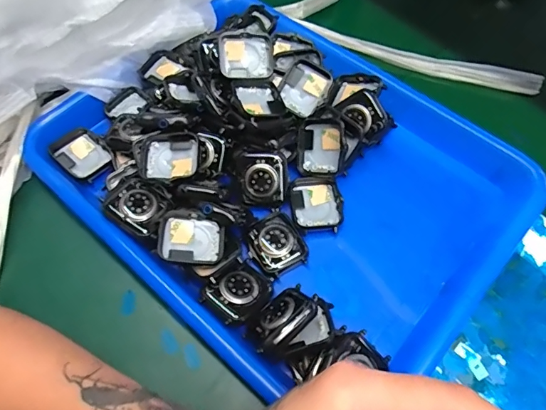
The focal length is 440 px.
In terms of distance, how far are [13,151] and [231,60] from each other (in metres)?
0.182

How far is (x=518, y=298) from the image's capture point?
30.0 cm

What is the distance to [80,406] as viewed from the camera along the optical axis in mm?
207

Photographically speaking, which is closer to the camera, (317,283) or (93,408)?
(93,408)

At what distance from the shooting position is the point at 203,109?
0.336 m

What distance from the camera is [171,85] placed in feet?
1.140

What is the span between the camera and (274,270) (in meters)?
0.304

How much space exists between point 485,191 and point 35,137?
348mm

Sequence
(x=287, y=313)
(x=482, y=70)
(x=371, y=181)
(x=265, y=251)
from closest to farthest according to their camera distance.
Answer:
1. (x=287, y=313)
2. (x=265, y=251)
3. (x=371, y=181)
4. (x=482, y=70)

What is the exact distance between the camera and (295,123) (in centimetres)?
33.3

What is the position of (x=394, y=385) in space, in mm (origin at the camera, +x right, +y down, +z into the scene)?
(45, 67, 163)

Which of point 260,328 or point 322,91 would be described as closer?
point 260,328

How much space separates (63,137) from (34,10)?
0.308 feet

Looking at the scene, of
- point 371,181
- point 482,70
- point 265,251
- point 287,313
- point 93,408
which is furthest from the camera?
point 482,70

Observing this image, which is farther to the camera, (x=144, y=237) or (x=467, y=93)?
(x=467, y=93)

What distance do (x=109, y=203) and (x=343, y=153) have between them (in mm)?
170

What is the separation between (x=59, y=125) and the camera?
35.3 cm

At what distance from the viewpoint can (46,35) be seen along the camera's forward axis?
12.46 inches

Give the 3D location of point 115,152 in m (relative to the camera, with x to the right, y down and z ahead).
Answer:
(-0.123, -0.041, 0.343)

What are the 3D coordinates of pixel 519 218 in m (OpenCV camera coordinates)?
(0.170, 0.010, 0.301)

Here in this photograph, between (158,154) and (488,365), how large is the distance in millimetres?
268

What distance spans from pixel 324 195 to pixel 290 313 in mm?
105

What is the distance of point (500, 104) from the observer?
40.9 centimetres
